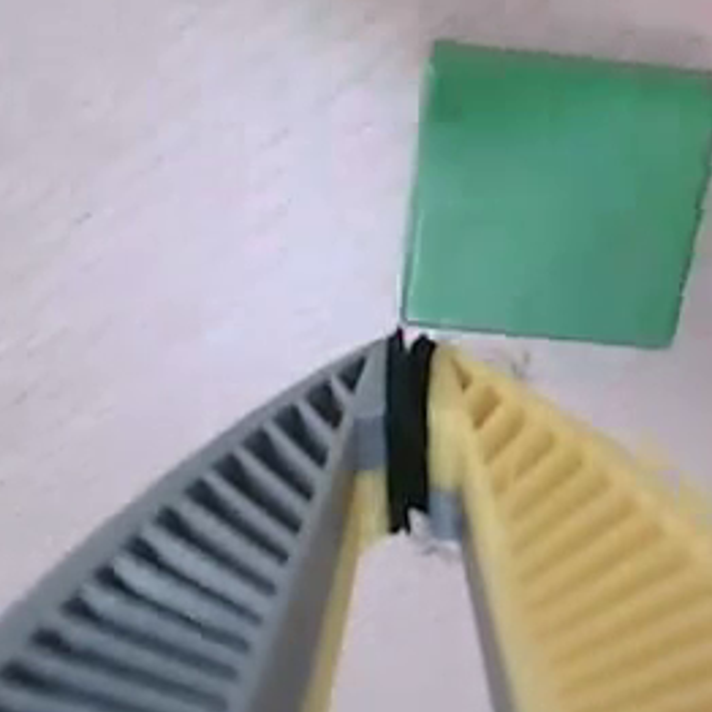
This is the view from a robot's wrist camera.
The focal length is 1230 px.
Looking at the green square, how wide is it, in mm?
Best guess: 35 millimeters.
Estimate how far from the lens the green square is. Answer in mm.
Maybe 149 millimeters.
